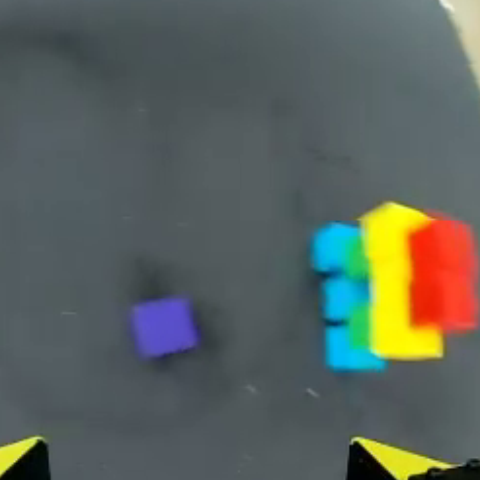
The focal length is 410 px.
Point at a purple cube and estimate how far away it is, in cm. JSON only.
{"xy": [164, 328], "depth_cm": 22.9}
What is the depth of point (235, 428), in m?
0.263
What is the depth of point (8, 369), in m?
0.226
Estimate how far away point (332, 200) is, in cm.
32.0
